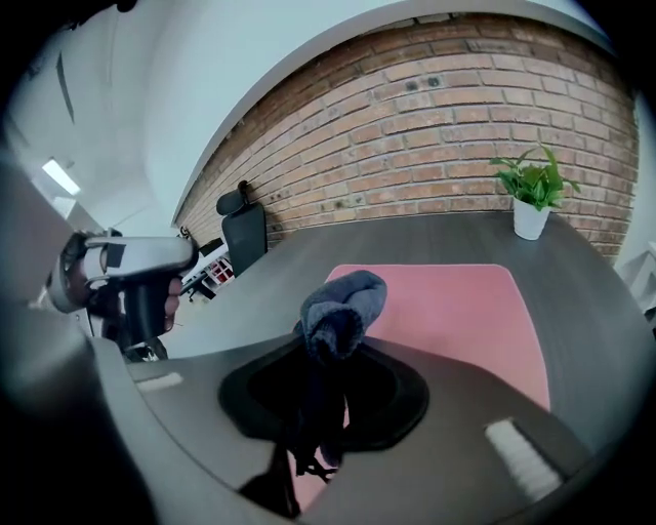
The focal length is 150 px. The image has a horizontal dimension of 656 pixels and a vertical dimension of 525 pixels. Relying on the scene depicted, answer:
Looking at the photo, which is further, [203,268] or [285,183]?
[203,268]

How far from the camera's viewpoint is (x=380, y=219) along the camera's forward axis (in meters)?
0.597

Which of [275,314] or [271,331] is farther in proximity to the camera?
[275,314]

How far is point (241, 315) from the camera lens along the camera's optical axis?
0.367m

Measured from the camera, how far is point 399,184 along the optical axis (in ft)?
1.653

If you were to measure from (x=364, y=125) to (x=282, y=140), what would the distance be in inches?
15.11

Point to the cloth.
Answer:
(343, 303)

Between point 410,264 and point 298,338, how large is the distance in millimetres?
320

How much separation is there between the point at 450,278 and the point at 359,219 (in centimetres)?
47.0

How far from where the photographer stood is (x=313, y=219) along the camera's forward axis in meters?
0.787

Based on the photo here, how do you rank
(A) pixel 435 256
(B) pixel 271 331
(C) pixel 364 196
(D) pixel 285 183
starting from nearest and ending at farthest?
(B) pixel 271 331, (A) pixel 435 256, (C) pixel 364 196, (D) pixel 285 183

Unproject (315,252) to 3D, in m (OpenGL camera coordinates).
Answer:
(-0.046, 0.014, -0.536)

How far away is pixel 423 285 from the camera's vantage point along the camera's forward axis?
26.5cm

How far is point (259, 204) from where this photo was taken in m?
0.772

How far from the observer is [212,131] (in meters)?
0.561

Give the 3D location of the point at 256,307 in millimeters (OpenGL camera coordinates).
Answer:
(-190, -134, -379)

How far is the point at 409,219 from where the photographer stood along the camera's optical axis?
0.515 metres

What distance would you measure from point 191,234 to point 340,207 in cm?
298.4
